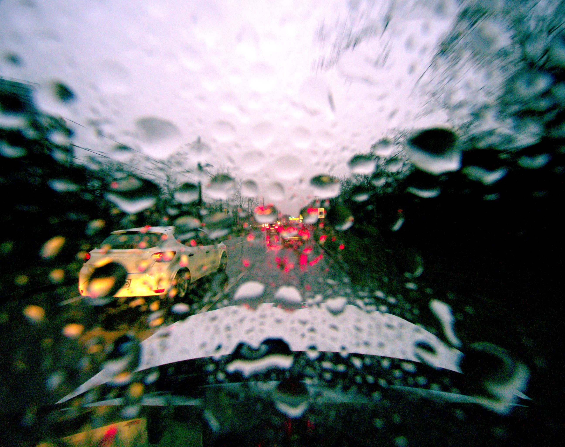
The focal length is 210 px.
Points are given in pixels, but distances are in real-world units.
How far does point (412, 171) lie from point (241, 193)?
21634 mm

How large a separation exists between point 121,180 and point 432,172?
90.8 feet

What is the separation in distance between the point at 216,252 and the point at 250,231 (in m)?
33.0

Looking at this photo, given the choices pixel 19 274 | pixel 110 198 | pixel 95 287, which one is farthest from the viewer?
pixel 110 198

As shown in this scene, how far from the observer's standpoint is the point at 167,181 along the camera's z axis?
12.6 metres

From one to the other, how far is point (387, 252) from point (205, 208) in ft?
78.4

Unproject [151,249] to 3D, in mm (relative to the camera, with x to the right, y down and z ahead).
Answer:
(-2282, 460, 3568)

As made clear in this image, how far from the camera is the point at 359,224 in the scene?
2009 centimetres

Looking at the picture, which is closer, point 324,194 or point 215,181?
point 215,181

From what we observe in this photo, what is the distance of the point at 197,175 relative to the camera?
16636mm

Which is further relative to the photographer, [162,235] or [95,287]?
[162,235]

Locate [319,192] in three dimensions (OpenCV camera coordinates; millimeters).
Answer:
(5701, -5056, 35976)

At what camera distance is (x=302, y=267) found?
44.4ft

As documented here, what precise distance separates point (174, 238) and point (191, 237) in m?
0.59

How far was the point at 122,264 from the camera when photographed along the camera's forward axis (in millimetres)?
3239

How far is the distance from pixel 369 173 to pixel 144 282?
48.4ft

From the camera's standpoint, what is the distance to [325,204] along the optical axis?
118 feet

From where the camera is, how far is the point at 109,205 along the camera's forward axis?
35.1 m

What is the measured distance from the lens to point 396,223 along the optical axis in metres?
12.2

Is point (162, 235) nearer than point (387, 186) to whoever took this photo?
Yes

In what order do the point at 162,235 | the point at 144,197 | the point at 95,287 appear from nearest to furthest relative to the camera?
the point at 95,287 → the point at 162,235 → the point at 144,197

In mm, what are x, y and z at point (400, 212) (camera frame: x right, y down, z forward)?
(6808, -598, 12567)

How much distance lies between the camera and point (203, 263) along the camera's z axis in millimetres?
5165
